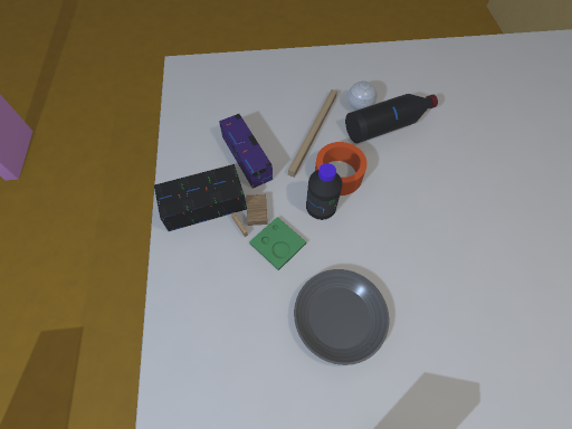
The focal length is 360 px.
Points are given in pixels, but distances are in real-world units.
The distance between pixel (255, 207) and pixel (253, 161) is 9.2 centimetres.
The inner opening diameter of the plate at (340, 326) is 15.2 centimetres.
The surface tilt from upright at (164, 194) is 90°.
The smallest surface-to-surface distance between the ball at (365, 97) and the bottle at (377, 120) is 1.0 centimetres.
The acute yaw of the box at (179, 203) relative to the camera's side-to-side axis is 18°.
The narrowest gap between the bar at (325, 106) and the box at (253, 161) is 3.4 centimetres.
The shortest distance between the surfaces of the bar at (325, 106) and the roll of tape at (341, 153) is 3.2 centimetres.
